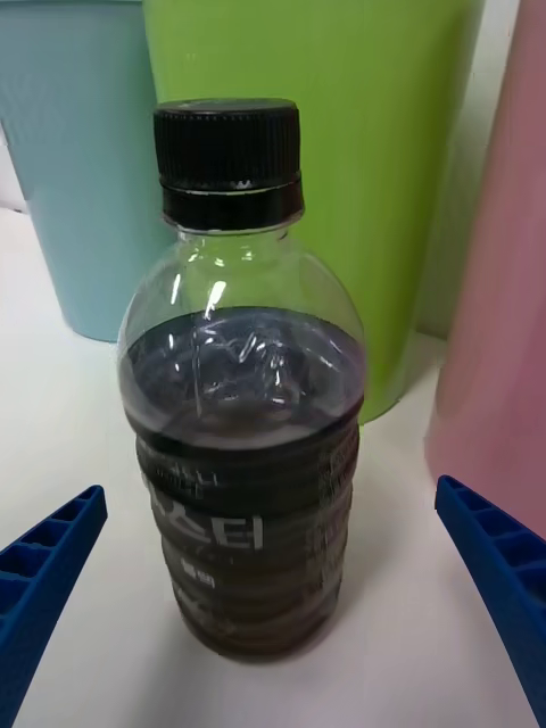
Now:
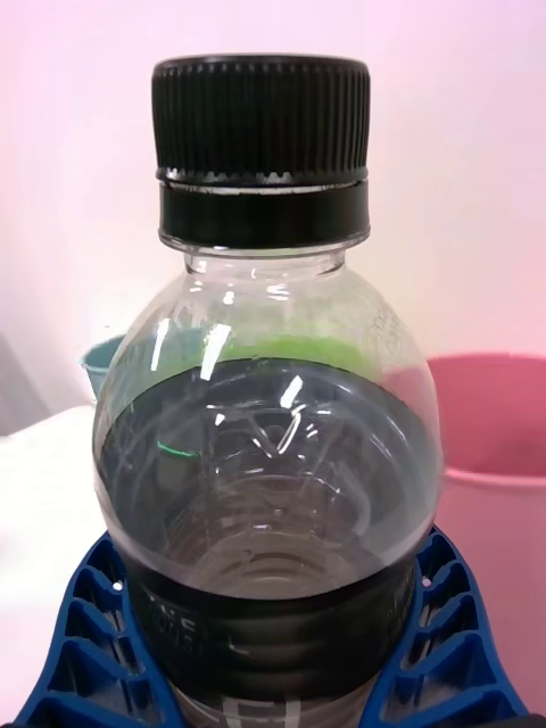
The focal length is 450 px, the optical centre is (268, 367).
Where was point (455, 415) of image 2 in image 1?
out of view
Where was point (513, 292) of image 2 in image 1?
out of view
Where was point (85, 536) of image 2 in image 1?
out of view
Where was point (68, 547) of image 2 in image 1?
out of view
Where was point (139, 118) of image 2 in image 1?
out of view
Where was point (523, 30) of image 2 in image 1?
out of view
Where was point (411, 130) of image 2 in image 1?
out of view
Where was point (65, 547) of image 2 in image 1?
out of view
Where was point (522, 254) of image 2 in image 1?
out of view
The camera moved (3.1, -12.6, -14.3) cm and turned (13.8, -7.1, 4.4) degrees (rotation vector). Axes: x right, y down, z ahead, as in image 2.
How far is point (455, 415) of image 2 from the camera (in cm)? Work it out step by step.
In image 1: out of view, so can't triangulate
Depth by eye ≈ 34.6 cm
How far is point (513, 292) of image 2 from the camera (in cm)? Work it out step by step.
In image 1: out of view, so can't triangulate
Depth by eye ≈ 33.7 cm
